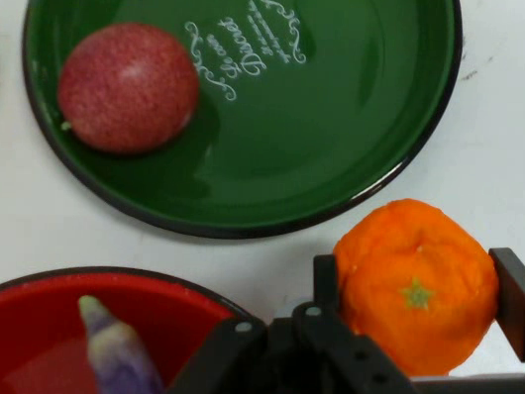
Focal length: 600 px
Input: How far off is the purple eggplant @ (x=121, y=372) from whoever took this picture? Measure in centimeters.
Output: 25.3 cm
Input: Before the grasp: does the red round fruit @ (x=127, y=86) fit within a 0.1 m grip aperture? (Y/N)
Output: Y
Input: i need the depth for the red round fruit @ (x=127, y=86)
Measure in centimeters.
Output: 26.9 cm
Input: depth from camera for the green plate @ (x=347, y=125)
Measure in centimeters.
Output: 31.6 cm
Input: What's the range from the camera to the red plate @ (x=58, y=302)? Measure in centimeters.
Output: 26.9 cm
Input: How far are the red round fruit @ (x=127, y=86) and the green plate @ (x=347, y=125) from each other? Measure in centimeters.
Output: 11.2 cm
